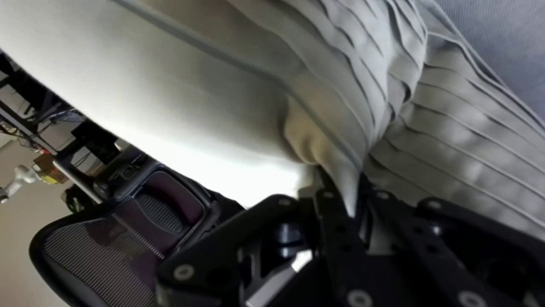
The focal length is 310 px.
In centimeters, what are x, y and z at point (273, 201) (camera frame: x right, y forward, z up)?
(-0.1, 11.9, -1.9)

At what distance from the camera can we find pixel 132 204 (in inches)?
52.43

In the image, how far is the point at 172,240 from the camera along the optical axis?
1.344 meters

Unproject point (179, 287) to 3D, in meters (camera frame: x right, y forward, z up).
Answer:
(-0.024, 0.079, -0.034)

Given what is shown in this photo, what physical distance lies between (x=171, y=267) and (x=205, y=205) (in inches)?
55.30

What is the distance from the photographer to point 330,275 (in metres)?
0.076

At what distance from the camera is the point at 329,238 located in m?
0.092

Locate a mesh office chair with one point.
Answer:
(115,238)

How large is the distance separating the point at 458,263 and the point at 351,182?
0.215 feet

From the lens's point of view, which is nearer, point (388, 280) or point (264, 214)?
point (388, 280)

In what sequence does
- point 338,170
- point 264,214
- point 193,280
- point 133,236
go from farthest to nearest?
point 133,236 → point 338,170 → point 264,214 → point 193,280

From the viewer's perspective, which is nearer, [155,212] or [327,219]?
[327,219]

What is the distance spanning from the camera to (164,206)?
1381 mm

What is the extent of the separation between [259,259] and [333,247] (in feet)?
0.105

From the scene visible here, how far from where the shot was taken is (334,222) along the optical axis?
0.100 metres

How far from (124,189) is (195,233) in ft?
1.150

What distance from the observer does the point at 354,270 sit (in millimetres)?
77

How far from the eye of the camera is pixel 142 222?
1.325 metres
